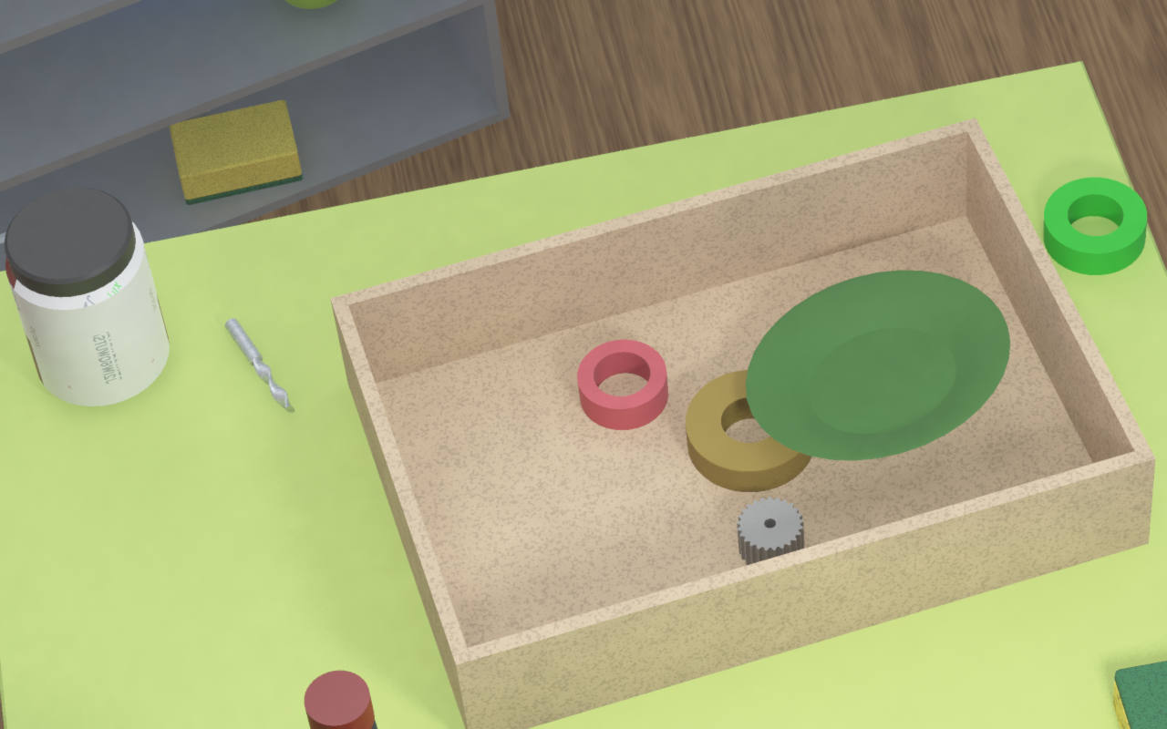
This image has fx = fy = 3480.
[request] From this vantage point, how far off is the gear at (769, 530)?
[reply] about 1.86 m
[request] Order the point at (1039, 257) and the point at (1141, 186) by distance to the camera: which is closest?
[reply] the point at (1039, 257)
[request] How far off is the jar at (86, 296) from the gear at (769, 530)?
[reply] about 0.40 m
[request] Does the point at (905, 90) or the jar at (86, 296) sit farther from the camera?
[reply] the point at (905, 90)
